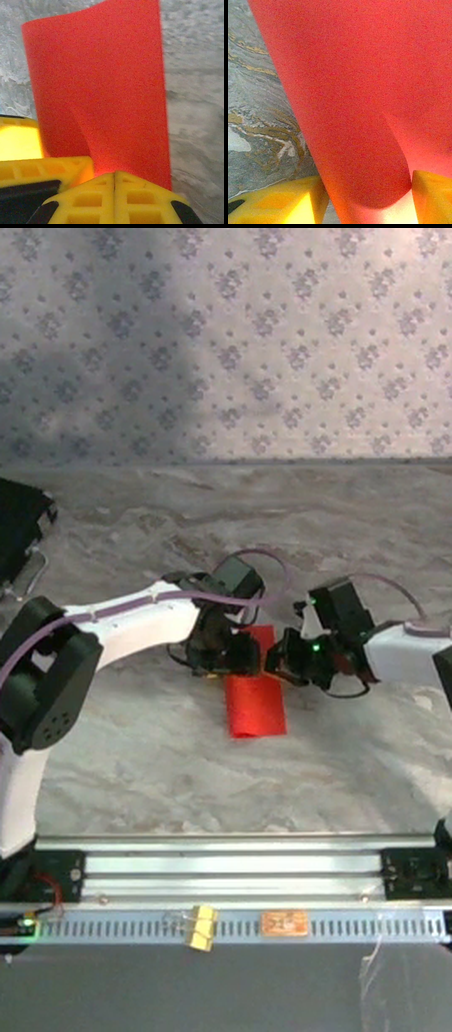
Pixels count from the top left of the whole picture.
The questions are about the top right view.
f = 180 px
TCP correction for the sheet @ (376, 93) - Right by 0.4 centimetres / up by 4.6 centimetres.
